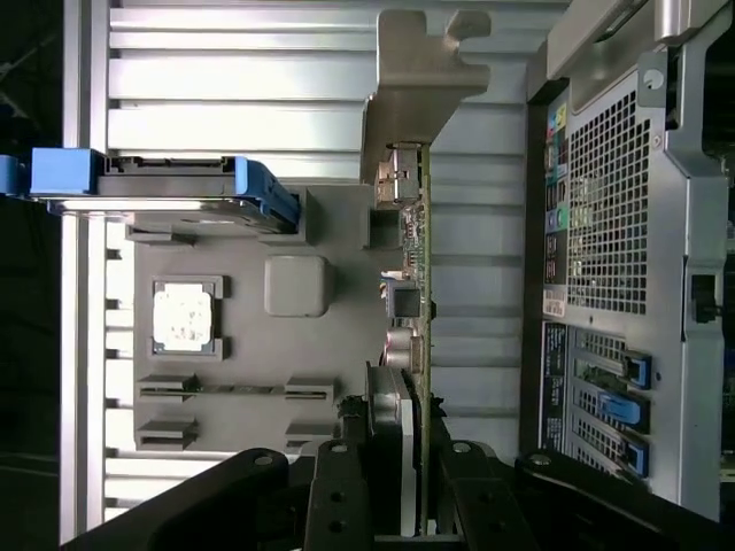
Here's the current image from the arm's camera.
How far from the camera would you say the spot at pixel (179, 64) is?
[1] 50.4cm [2] 71.3cm [3] 35.7cm
Answer: 3
Which is closer: the spot at pixel (518, 162), the open case located at (620, 207)?
[1] the spot at pixel (518, 162) [2] the open case located at (620, 207)
Answer: 2
camera to the gpu located at (420, 287) distance pls
[1] 28.7cm [2] 13.4cm
Answer: 2
Report the depth value at the grey moulded tray located at (252, 344).
[1] 21.5cm [2] 13.2cm [3] 57.0cm [4] 35.0cm
Answer: 4
how far is the open case located at (620, 207) from the spot at pixel (245, 304) in real life
[1] 26.0cm [2] 39.2cm
Answer: 1
